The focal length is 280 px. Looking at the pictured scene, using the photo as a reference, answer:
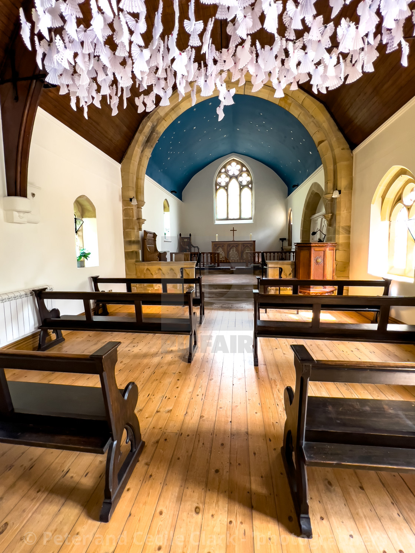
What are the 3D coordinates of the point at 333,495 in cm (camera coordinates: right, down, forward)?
(62, 107, 135)

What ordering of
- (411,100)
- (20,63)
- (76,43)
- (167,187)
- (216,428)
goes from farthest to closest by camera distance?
(167,187), (411,100), (20,63), (216,428), (76,43)

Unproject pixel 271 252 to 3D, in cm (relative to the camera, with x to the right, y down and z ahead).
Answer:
(201, -76, 874)

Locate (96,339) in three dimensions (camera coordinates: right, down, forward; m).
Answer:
(-1.45, 0.82, 3.61)

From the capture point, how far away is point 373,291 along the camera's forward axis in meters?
4.65

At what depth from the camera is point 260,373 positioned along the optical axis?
2.60 meters

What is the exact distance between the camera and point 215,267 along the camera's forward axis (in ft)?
28.3

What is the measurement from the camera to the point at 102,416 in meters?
1.35

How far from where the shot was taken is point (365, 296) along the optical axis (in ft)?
7.87

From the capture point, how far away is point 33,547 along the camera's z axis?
1139 millimetres

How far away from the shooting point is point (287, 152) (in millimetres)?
8312

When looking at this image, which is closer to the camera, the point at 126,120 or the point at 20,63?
the point at 20,63

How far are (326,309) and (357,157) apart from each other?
3468mm

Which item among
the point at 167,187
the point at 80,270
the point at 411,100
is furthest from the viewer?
the point at 167,187

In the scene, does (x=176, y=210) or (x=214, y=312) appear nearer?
(x=214, y=312)

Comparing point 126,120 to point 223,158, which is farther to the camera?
point 223,158

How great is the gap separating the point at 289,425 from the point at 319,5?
191 inches

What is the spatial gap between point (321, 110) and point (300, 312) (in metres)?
3.81

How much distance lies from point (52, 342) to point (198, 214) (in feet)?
31.0

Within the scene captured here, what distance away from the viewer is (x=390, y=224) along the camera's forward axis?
4488 millimetres

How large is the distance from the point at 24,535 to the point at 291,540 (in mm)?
1134

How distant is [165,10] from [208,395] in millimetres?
4519

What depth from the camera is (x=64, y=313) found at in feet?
12.9
